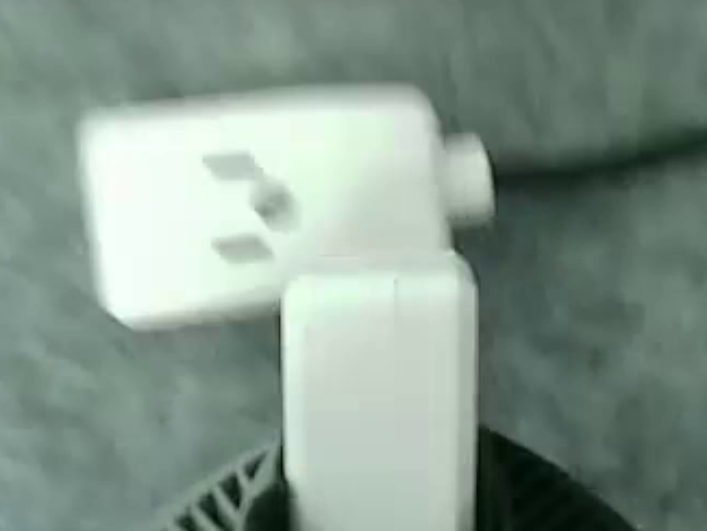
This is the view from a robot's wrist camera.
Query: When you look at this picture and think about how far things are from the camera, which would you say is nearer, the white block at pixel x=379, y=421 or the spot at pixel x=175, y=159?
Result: The white block at pixel x=379, y=421.
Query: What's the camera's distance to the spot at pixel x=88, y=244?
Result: It's about 164 millimetres away.
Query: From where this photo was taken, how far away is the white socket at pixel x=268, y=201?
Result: Somewhere near 146 millimetres.
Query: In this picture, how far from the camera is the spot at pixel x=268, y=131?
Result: Approximately 147 millimetres.
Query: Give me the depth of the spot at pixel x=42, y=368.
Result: Depth: 163 millimetres.
